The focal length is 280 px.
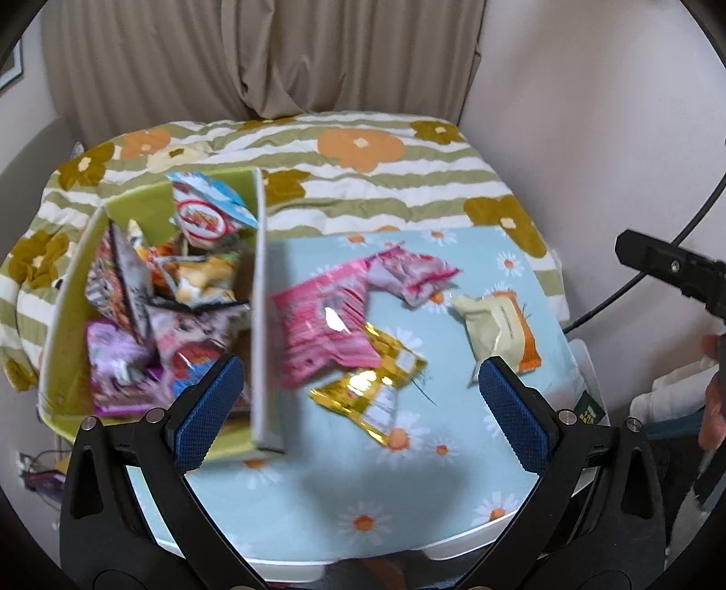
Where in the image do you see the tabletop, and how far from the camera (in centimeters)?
(317, 508), 20.7 centimeters

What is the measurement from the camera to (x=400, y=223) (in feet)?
2.37

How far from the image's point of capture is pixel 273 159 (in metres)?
0.83

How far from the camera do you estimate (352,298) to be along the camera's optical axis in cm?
28.7

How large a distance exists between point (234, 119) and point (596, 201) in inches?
58.91

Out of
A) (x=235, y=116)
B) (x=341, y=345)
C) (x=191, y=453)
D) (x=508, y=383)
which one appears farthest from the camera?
(x=235, y=116)

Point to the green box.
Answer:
(68, 317)

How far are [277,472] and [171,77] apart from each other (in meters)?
1.47

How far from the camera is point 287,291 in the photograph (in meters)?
0.33

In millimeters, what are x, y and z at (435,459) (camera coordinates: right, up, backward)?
(76, -193, -248)

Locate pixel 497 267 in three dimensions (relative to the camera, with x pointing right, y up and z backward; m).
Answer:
(0.215, 0.020, -0.418)

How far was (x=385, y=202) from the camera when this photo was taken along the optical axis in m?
0.76

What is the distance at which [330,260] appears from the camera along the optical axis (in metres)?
0.40

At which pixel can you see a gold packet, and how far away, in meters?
[372, 390], 0.256 meters

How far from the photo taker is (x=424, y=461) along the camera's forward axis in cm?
24.6

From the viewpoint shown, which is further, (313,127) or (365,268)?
(313,127)

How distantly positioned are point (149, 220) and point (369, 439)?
16.02 inches

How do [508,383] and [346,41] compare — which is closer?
[508,383]

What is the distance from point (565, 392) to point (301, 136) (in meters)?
1.03

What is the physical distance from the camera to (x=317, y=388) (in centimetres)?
27.2

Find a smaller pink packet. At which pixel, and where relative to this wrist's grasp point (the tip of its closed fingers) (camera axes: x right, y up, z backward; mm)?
(410, 272), offset (56, 44, -207)
